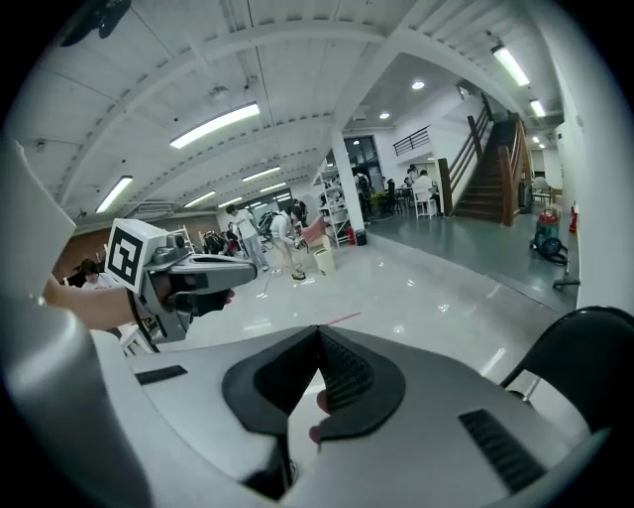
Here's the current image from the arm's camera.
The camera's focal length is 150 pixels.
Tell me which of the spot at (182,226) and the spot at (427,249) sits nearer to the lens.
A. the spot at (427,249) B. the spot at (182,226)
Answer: A
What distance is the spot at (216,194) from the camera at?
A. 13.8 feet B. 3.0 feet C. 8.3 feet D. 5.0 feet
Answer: A
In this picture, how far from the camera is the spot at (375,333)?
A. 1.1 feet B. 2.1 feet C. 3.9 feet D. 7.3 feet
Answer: C
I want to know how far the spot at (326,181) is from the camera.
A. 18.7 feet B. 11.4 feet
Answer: B
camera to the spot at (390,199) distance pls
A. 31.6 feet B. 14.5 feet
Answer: B
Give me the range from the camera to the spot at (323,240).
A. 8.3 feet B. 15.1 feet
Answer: A
